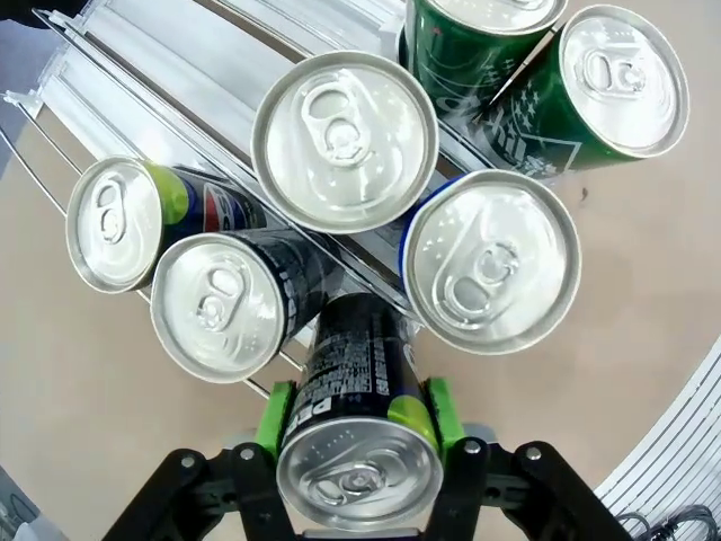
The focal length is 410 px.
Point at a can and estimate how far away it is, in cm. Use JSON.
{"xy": [344, 140], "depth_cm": 10.6}
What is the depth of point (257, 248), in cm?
13.3
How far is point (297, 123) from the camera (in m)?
0.107
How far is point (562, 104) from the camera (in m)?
0.105
